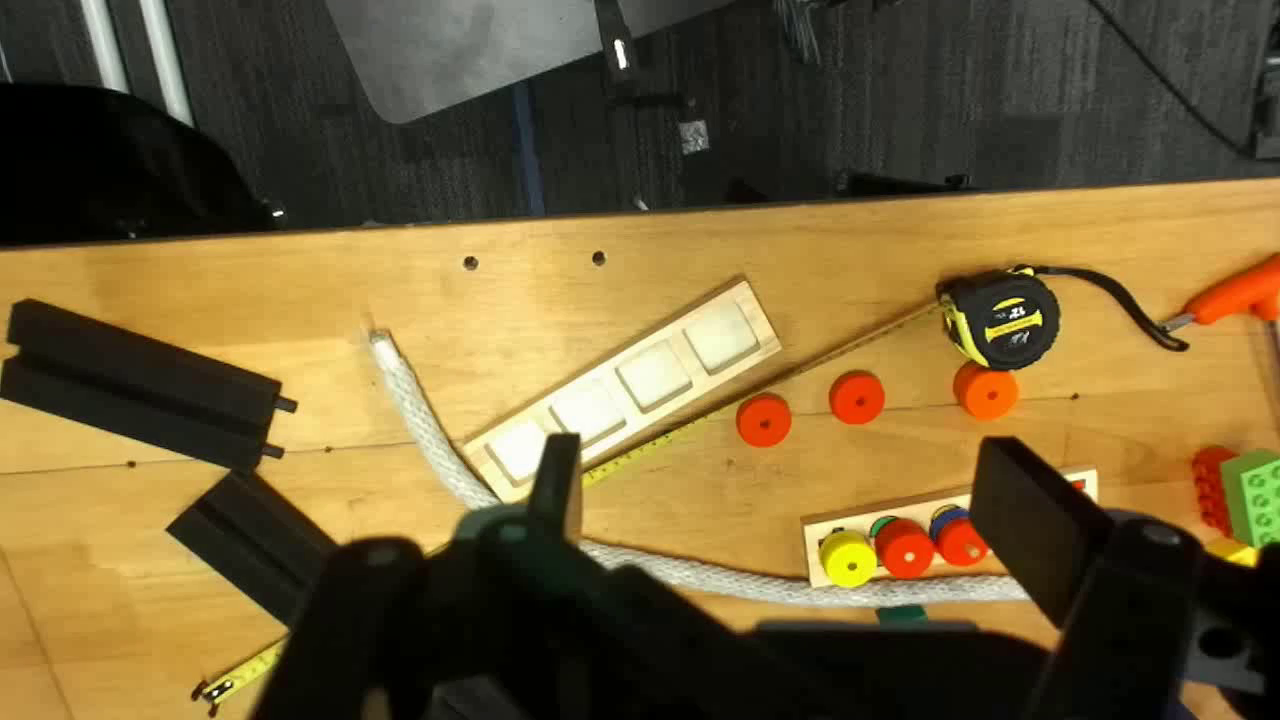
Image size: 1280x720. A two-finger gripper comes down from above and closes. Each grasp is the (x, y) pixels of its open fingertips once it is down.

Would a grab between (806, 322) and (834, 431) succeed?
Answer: No

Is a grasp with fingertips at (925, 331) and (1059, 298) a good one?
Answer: Yes

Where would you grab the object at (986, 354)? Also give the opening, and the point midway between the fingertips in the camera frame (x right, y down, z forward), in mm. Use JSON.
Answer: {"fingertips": [[974, 371], [992, 257]], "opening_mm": 77, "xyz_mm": [221, -32, 478]}

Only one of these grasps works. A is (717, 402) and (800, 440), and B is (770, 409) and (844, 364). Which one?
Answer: A

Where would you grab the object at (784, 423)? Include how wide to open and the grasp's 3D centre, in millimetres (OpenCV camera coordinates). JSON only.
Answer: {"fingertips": [[724, 436], [799, 397]], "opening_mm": 57, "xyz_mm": [81, 36, 498]}

